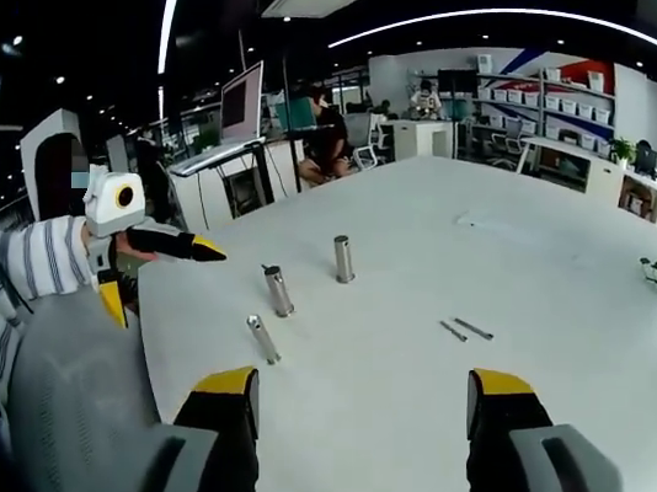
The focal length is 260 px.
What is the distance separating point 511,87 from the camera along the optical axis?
345.1 cm

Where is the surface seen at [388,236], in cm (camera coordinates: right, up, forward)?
(10.7, 1.7, 46.3)

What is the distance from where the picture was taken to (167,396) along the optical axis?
0.711 ft

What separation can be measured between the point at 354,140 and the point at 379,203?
7.074 feet

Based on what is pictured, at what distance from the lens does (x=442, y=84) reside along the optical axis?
3197mm

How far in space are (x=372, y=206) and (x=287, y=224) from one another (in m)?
0.20

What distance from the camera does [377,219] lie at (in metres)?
0.53

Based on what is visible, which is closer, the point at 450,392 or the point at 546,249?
the point at 450,392

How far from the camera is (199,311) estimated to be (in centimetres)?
34.5

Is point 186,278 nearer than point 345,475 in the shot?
No

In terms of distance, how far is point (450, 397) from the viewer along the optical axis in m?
0.19

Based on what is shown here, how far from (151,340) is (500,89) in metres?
5.94

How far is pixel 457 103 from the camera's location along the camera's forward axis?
3.50 m

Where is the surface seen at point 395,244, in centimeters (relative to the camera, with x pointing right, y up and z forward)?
(11.4, 0.4, 43.6)

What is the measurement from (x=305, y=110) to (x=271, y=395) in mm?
1941

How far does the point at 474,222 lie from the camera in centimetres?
47.4

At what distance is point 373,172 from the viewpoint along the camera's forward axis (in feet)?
2.85

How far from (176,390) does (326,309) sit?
214 mm

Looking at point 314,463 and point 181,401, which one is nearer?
point 314,463

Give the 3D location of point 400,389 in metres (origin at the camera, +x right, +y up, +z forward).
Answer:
(0.064, -0.132, 0.208)

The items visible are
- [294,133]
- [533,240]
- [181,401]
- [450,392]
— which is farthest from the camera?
[294,133]

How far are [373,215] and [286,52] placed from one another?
6.067ft

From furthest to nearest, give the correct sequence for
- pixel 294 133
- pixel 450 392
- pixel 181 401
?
pixel 294 133 > pixel 181 401 > pixel 450 392
